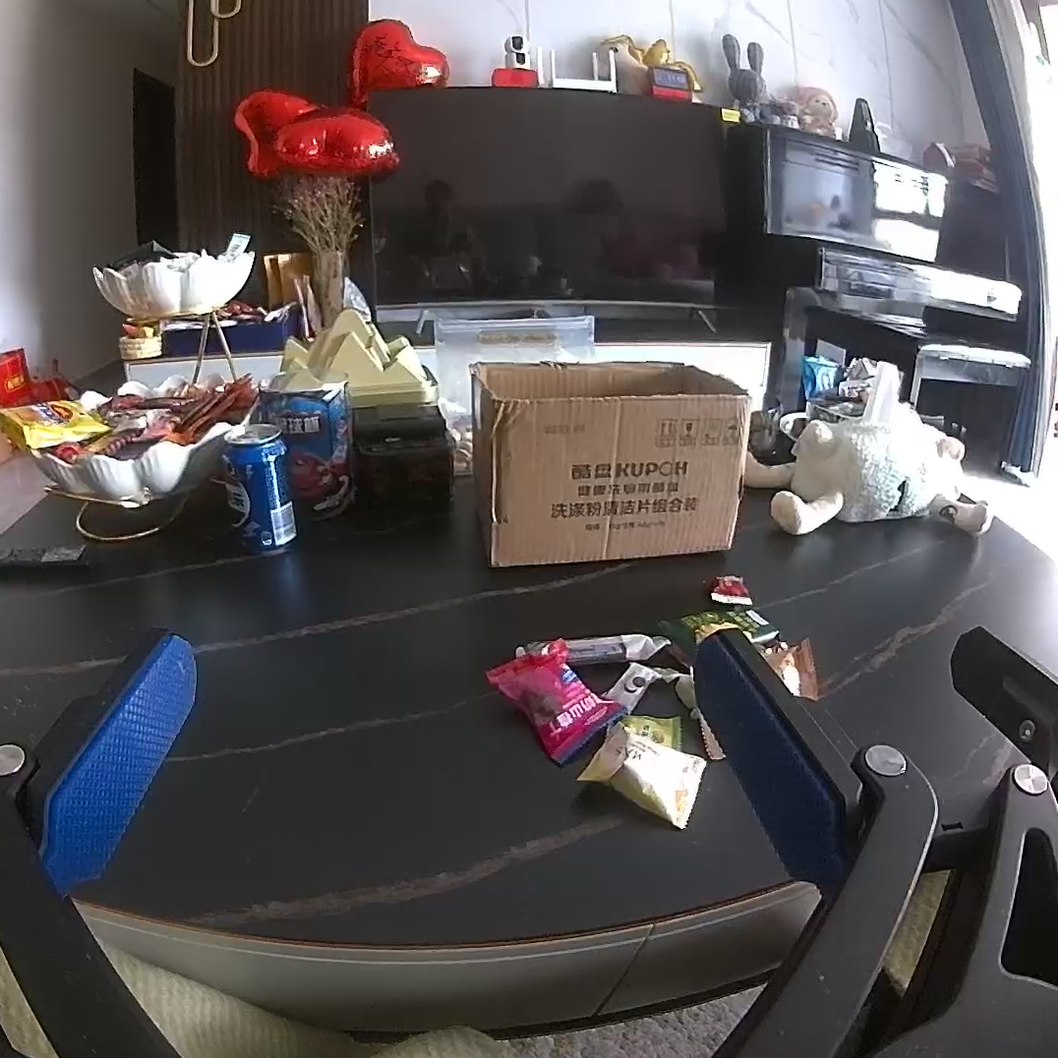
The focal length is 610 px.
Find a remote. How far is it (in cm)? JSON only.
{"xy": [0, 558], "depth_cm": 50.8}
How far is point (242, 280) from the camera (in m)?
0.680
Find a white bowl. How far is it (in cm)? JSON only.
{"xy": [186, 282], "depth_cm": 59.6}
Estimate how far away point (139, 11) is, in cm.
262.6
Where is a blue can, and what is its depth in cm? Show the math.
Pixel: (257, 473)
Opposite edges: (228, 491), (287, 484)
Size in pixels = sqrt((287 - 228)**2 + (491 - 484)**2) = 59 px
Physical size ~ 5.5 cm
Depth = focal length * physical size / size in pixels = 610 * 5.5 / 59 = 56.9 cm
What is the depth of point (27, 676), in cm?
36.8
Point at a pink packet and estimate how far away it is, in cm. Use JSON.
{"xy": [541, 682], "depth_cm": 35.1}
